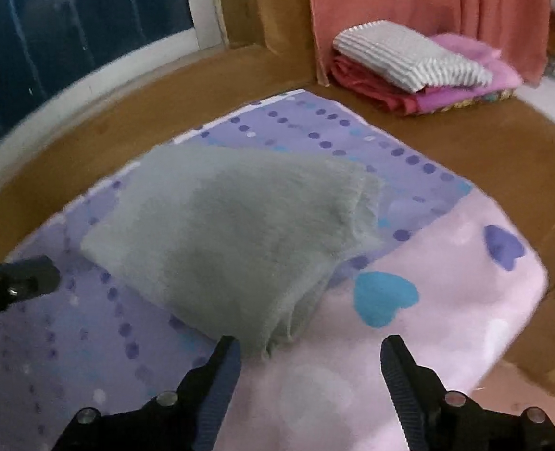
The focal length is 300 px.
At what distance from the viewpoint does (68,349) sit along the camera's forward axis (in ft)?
0.599

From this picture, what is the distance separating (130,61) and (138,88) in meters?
0.102

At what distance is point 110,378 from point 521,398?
1059 mm

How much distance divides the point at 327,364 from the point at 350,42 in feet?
1.444

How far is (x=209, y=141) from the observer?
0.312 meters

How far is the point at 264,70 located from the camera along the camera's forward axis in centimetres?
41.0

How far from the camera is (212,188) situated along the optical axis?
0.724 ft

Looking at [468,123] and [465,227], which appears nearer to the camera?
[465,227]

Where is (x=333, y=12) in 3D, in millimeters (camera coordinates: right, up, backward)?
(77, 344, -377)

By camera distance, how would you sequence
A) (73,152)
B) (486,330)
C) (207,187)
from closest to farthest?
(486,330) < (207,187) < (73,152)

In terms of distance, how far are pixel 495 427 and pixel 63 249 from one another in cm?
34.7

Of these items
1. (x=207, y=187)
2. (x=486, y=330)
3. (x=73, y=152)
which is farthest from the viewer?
(x=73, y=152)

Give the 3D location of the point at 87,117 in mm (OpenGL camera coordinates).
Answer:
(-249, 149, -311)

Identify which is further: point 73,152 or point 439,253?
point 73,152

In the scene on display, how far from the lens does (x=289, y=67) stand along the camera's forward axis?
0.424m

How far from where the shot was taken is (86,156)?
0.330 m

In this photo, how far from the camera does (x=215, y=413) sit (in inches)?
2.98

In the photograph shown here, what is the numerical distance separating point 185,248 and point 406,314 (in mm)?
149

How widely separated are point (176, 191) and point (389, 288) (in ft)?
0.581

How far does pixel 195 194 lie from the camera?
0.728ft

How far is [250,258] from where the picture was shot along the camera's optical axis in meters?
0.179

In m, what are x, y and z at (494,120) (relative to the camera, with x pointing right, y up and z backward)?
(0.304, 0.165, -0.325)
